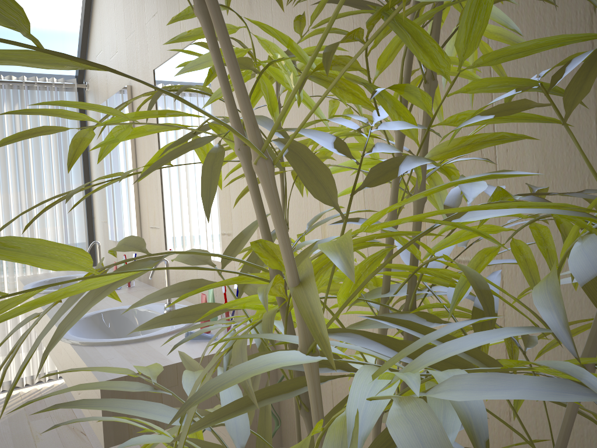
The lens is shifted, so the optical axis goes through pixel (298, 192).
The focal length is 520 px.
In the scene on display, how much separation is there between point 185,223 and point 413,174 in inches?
54.3

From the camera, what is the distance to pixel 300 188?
2.25 ft

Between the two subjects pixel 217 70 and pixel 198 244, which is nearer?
pixel 217 70

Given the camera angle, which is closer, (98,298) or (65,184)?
(98,298)

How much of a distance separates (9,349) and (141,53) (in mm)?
2201

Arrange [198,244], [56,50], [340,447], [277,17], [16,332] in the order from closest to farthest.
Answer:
[340,447]
[277,17]
[198,244]
[16,332]
[56,50]

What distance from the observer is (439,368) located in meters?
0.38

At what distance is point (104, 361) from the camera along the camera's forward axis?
1.51 metres

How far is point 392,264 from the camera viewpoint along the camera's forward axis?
0.44 metres

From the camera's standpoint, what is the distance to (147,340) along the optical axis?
1693 mm

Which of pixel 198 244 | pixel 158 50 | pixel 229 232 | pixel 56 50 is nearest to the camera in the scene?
pixel 229 232

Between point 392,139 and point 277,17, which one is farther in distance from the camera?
point 277,17

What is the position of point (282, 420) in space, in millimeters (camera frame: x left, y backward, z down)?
(51, -1627, 718)

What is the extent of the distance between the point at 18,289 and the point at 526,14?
11.3 ft

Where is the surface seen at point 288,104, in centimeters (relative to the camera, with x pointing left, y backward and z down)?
(1, -25, -4)

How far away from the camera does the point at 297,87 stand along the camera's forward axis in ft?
0.82

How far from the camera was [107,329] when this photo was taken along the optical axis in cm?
210

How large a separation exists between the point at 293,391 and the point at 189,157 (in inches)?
74.6

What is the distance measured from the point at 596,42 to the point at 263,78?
0.57 m

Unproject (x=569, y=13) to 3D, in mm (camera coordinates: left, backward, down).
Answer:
(-419, -796, -277)

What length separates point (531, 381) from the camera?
0.62 ft

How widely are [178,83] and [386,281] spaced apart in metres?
1.91

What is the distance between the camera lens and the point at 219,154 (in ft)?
1.46
